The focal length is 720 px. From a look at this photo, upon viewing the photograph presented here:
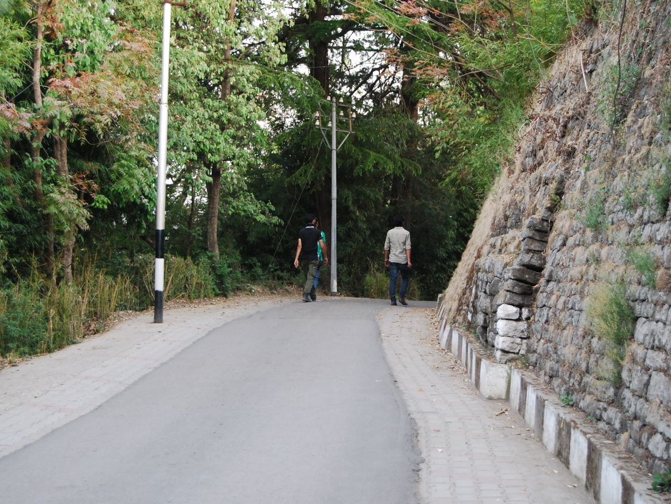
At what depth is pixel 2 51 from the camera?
1241 cm

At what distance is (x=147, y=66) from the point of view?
50.1 ft

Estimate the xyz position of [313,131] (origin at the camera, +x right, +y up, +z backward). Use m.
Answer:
(-0.79, 4.38, -26.04)

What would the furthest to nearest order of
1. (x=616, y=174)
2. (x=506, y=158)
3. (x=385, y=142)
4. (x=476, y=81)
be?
(x=385, y=142), (x=476, y=81), (x=506, y=158), (x=616, y=174)

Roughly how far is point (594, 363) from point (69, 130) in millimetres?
12170

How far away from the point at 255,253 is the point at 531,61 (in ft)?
57.3

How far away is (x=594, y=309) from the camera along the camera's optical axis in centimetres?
566

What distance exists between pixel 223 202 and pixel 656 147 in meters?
18.5

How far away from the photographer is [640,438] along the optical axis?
15.0 feet

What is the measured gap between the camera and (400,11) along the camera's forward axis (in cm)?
1662

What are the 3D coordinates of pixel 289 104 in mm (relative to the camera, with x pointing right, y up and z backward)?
(-1507, 4830, -23557)

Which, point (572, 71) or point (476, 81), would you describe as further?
point (476, 81)

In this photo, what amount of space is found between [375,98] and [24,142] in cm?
1538

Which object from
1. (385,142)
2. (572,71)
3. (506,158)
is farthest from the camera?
(385,142)

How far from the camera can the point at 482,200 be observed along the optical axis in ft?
57.0

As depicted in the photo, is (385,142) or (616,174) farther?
(385,142)

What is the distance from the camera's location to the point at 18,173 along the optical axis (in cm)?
1435

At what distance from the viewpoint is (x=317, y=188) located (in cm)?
2745

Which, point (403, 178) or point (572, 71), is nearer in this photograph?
point (572, 71)

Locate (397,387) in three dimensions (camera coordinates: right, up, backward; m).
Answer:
(0.74, -1.63, -8.63)

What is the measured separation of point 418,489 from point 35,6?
12.4 meters

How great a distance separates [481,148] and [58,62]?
28.4 feet

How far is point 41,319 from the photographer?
1175 cm
